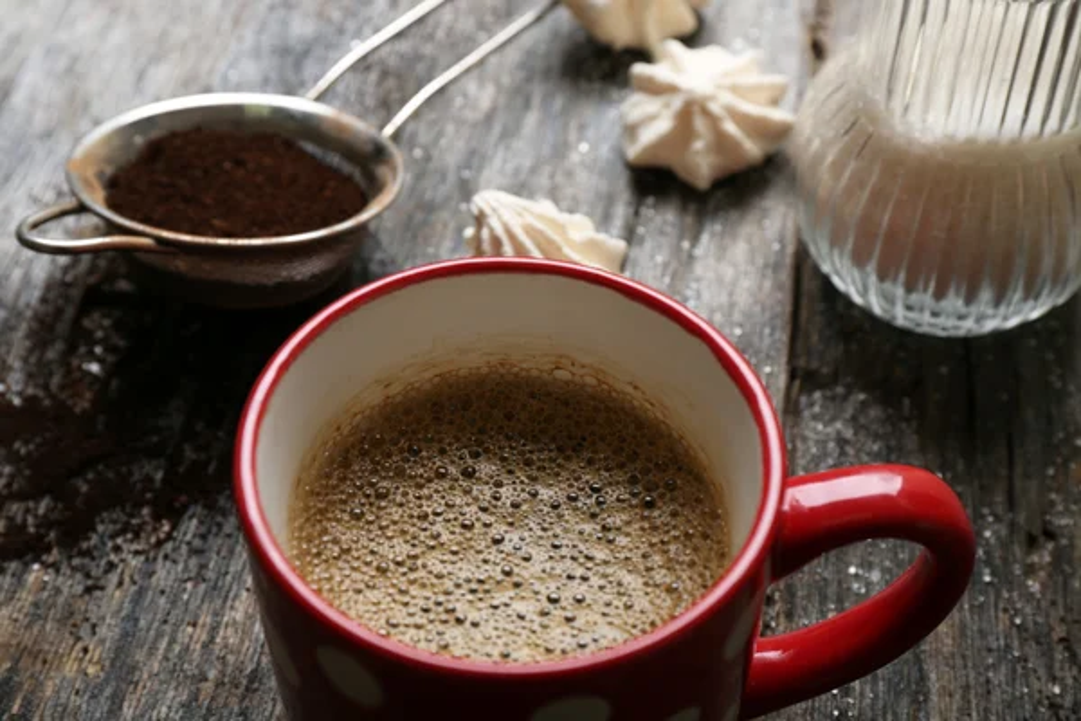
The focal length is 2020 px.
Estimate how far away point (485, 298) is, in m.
0.327
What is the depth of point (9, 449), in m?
0.380
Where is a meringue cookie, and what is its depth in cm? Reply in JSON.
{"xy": [703, 112], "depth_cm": 43.9}
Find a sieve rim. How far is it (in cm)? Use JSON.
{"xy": [249, 107], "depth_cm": 43.4}
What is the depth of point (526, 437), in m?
0.333
